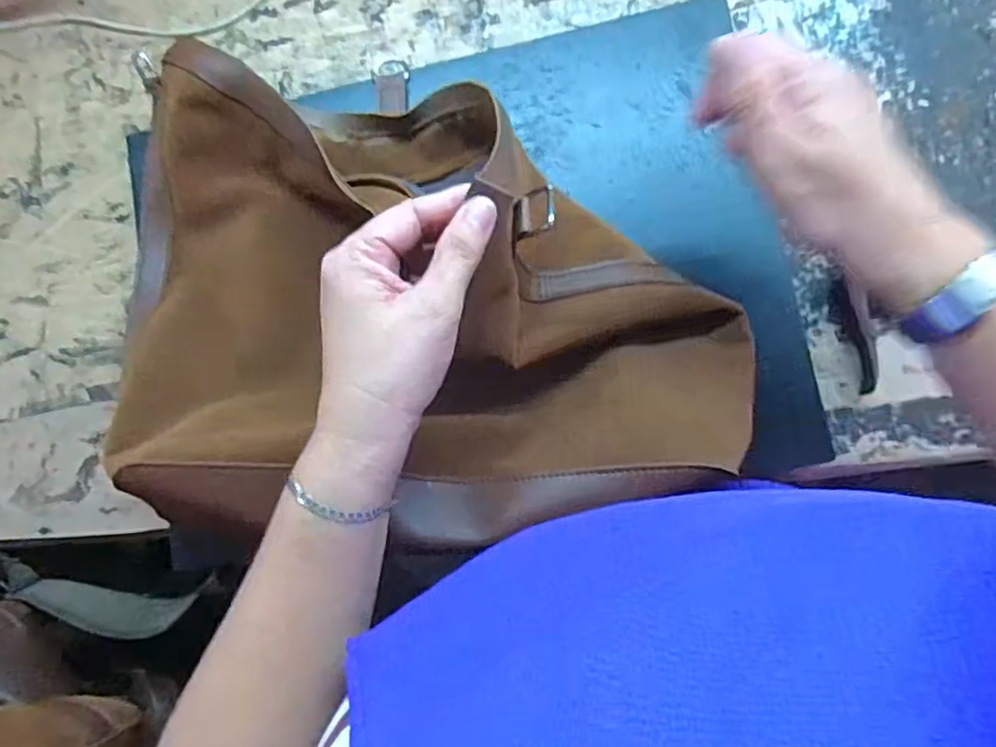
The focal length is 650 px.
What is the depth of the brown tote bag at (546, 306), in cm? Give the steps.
Edges: (124, 349), (756, 349)
Actual size ~ 34.8 cm
Size in the image = 756 - 124 = 632 px
Depth = focal length * actual size / size in the image = 650 * 34.8 / 632 = 35.8 cm
